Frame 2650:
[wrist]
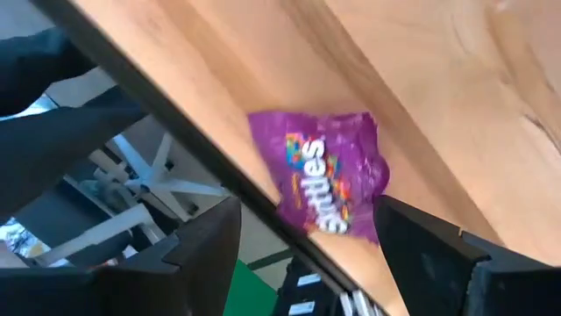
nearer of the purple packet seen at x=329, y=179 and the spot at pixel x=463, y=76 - the spot at pixel x=463, y=76
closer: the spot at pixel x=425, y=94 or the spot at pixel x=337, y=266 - the spot at pixel x=425, y=94
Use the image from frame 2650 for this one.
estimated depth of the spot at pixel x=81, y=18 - 141 mm
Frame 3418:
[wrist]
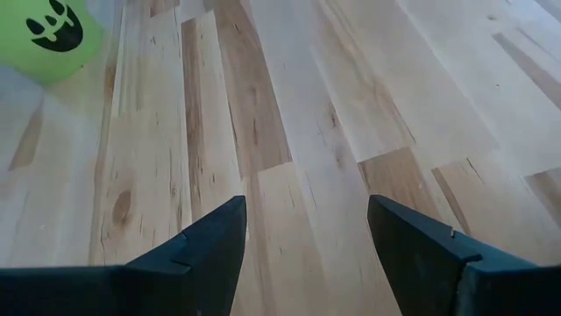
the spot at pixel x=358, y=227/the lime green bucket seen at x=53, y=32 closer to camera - the spot at pixel x=358, y=227
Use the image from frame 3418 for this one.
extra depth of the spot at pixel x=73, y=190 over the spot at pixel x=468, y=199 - 92 mm
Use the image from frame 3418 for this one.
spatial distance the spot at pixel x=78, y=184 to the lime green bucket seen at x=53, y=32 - 180 mm
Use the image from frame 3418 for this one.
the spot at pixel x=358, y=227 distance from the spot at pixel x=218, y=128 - 146 mm
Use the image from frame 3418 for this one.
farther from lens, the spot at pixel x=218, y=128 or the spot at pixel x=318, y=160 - the spot at pixel x=218, y=128
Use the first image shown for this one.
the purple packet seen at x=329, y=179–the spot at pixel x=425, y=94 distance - 55 mm
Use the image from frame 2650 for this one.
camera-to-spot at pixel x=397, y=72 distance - 110 mm
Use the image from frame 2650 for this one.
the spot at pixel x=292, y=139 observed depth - 136 mm
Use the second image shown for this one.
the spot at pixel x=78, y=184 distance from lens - 267 mm
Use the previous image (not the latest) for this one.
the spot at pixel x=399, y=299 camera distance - 192 mm
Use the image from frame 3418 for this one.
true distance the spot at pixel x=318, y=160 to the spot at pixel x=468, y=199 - 99 mm
